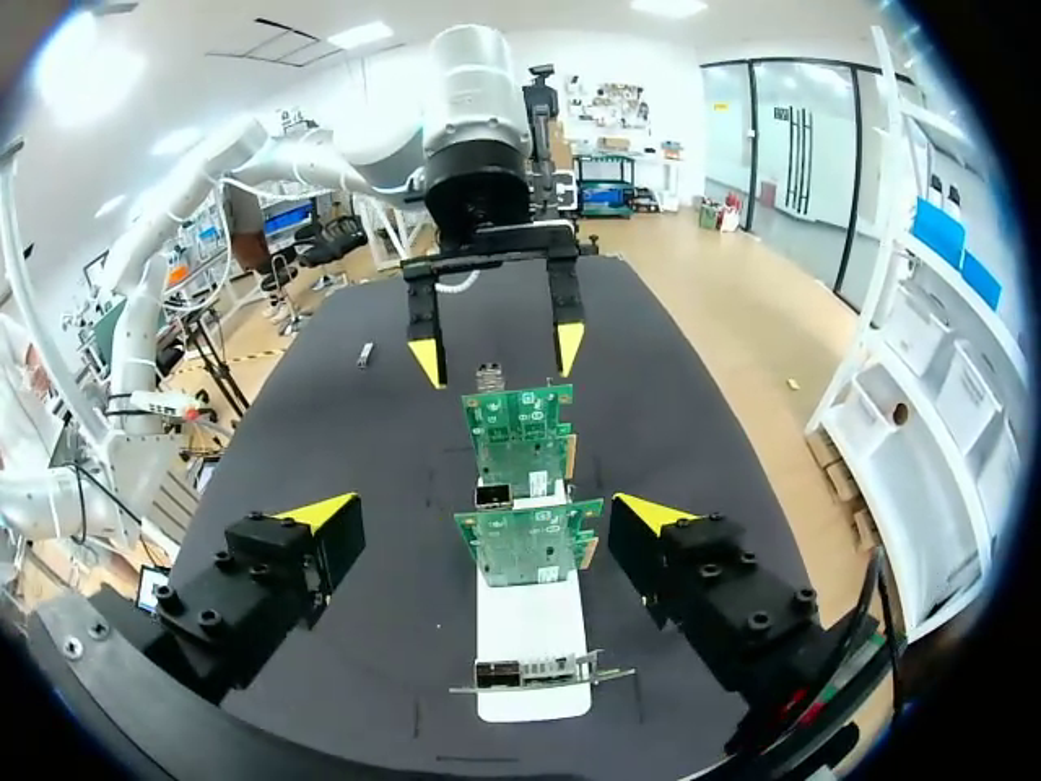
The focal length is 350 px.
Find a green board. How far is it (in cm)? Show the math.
Location: (518, 435)
Endpoints: (475, 448), (568, 438)
Apparent span = √((568 − 475)² + (448 − 438)²) = 94 px
Physical span ≈ 6.1 cm
Distance = focal length × physical span ÷ apparent span = 350 × 6.1 ÷ 94 = 22.7 cm
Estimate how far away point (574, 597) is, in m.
0.218
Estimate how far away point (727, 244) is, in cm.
260.8
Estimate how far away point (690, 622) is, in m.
0.051
